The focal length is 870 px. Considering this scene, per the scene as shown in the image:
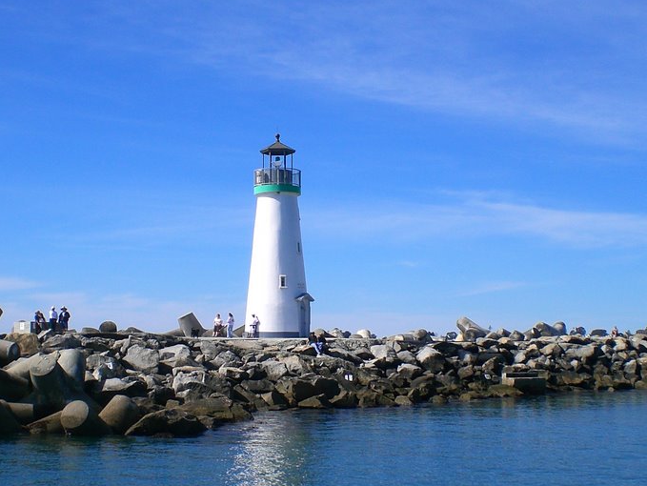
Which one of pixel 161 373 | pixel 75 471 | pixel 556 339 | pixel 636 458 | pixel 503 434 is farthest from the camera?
pixel 556 339

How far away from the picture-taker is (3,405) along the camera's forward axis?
1935 centimetres

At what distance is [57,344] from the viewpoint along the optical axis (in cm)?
2964

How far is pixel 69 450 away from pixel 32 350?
34.8 ft

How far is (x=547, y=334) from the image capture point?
5086cm

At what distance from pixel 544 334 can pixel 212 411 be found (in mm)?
31231

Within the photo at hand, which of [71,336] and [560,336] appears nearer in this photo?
[71,336]

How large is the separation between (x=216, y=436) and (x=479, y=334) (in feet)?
90.1

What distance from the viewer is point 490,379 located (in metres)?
36.0

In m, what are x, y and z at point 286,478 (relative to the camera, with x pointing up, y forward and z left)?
(-4.41, 16.11, 0.69)

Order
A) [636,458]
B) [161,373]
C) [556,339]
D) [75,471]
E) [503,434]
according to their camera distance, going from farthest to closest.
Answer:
[556,339], [161,373], [503,434], [636,458], [75,471]

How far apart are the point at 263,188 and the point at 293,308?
19.1 ft

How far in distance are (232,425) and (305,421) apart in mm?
2363

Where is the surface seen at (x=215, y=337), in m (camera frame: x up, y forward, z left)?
(-4.16, 37.91, 4.72)

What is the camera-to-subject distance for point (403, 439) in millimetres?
21298

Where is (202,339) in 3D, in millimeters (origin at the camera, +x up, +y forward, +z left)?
(-3927, 35056, 4908)

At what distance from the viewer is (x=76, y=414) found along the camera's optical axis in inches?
767

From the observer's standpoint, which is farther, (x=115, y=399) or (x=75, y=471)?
(x=115, y=399)

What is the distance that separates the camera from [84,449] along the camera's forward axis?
60.3ft

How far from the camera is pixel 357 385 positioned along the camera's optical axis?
102 feet

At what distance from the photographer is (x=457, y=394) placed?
3303cm

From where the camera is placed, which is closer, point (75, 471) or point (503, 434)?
point (75, 471)

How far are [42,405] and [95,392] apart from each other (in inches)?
72.6
